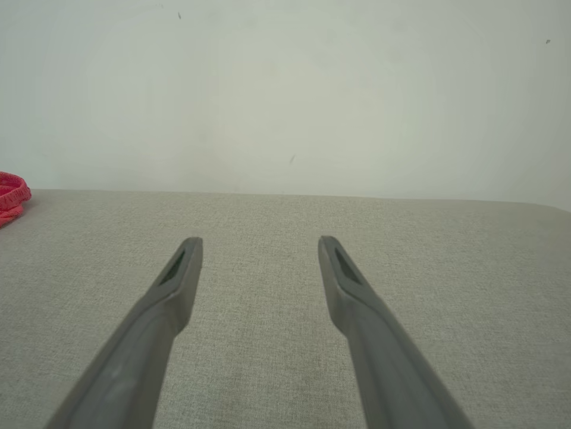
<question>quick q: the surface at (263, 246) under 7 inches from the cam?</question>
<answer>No</answer>
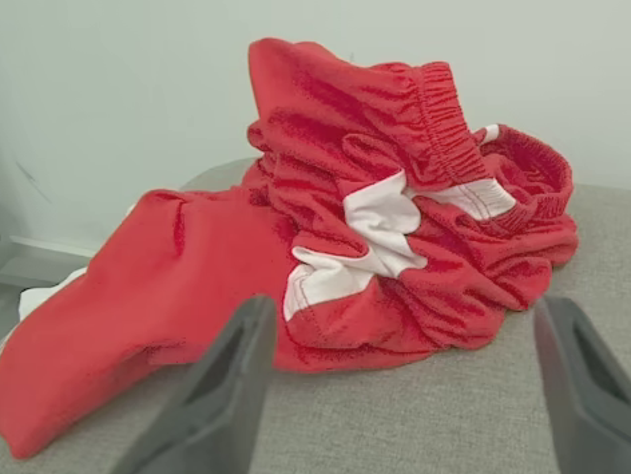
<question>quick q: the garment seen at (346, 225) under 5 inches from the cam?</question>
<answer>No</answer>
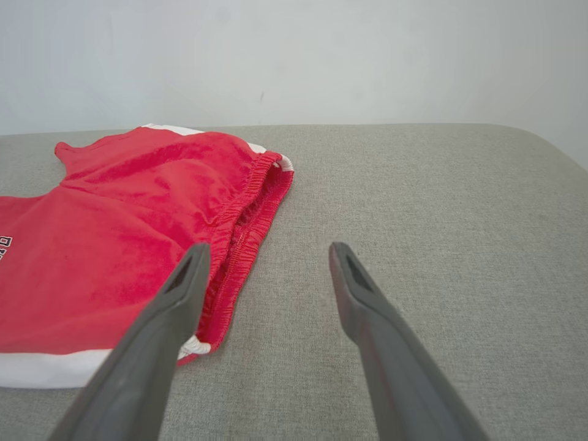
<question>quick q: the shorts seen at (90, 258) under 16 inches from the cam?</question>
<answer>Yes</answer>
